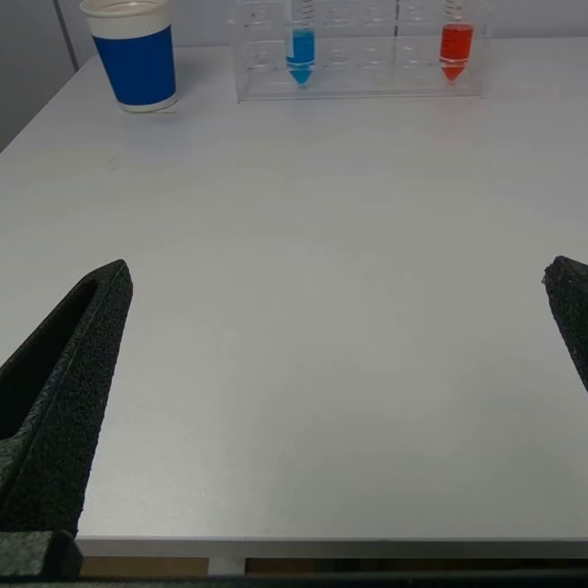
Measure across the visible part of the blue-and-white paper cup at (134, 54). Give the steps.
Real size ≈ 6.3 cm
Edges: (101, 57), (173, 51)
Size in the image = √((173 - 101)² + (57 - 51)²) = 72 px
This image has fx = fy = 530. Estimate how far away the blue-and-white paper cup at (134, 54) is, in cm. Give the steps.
Distance from the camera = focal length × real size / size in the image = 530 × 6.3 / 72 = 46.4 cm
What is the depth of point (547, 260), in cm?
32.1
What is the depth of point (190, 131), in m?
0.469
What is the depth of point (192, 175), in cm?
41.2
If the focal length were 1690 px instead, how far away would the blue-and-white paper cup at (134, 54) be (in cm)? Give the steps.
Distance from the camera = focal length × real size / size in the image = 1690 × 6.3 / 72 = 147.9 cm
